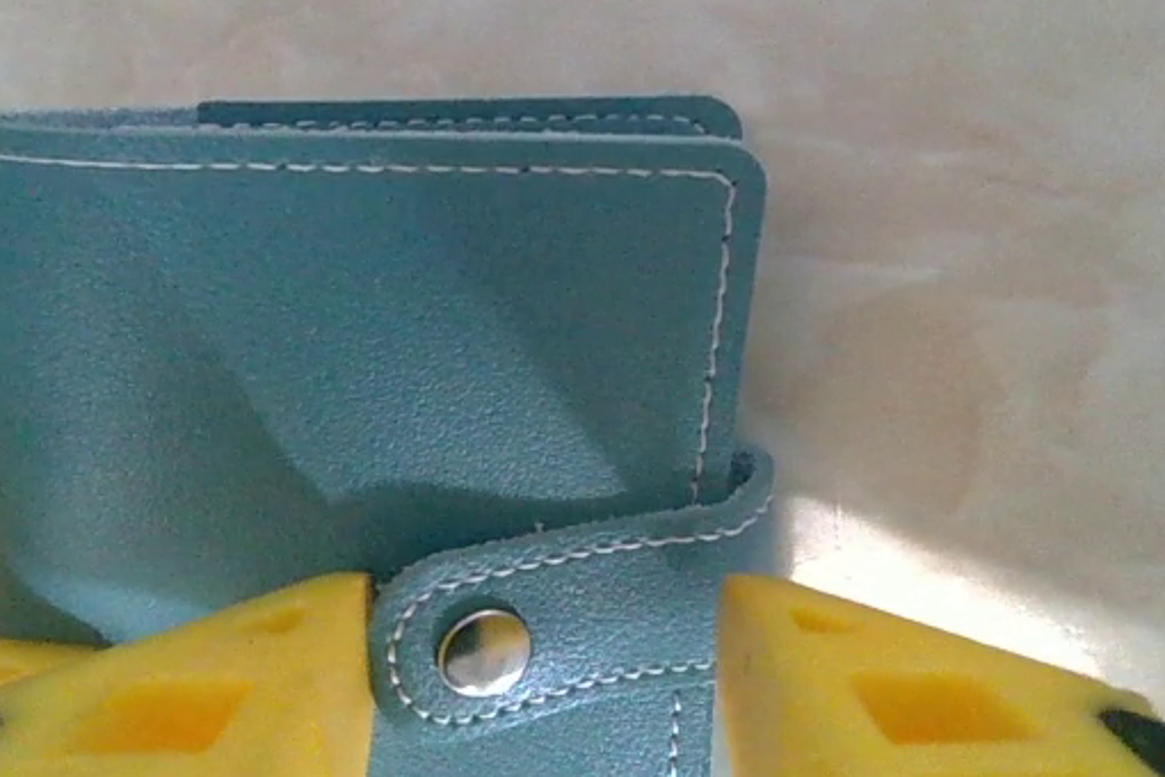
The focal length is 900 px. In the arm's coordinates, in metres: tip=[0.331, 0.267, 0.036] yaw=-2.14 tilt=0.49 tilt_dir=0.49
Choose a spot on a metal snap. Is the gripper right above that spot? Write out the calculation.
Metal snap: at (485, 652)
Spot straight below the gripper: (554, 619)
Error right in the picture ≈ -0.002 m
Error up in the picture ≈ 0.002 m
Picture right, in the arm's axes = (cos(yaw), sin(yaw)) = (cos(-2.14), sin(-2.14)) = (-0.539, -0.842)
Picture up, in the arm's axes = (-sin(yaw), cos(yaw)) = (0.842, -0.539)
Move = error right × picture right + error up × picture up = -0.002 × (-0.539, -0.842) + 0.002 × (0.842, -0.539) = (0.003, 0.001) m
Target = tip + move = (0.331, 0.267) + (0.003, 0.001) = (0.334, 0.268) m
Distance to move = √(0.003² + 0.001²) = 0.003 m
Lined up (within 0.02 m)? 0.003 < 0.02, so yes
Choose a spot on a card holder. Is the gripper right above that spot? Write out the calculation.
Card holder: at (414, 343)
Spot straight below the gripper: (554, 619)
Error right in the picture ≈ -0.010 m
Error up in the picture ≈ 0.030 m
Picture right, in the arm's axes = (cos(yaw), sin(yaw)) = (cos(-2.14), sin(-2.14)) = (-0.539, -0.842)
Picture up, in the arm's axes = (-sin(yaw), cos(yaw)) = (0.842, -0.539)
Move = error right × picture right + error up × picture up = -0.010 × (-0.539, -0.842) + 0.030 × (0.842, -0.539) = (0.031, -0.008) m
Target = tip + move = (0.331, 0.267) + (0.031, -0.008) = (0.362, 0.259) m
Distance to move = √(0.031² + (-0.008)²) = 0.032 m
Lined up (within 0.02 m)? 0.032 ≥ 0.02, so no
